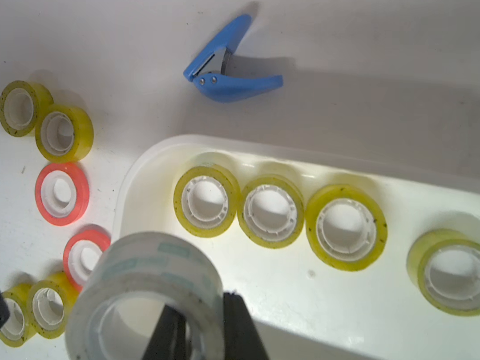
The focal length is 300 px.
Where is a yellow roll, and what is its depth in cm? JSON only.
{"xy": [23, 101], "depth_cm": 27.5}
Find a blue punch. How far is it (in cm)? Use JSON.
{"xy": [225, 88], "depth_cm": 20.8}
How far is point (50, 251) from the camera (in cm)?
28.3
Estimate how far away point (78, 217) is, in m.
0.267
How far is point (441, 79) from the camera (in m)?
0.191
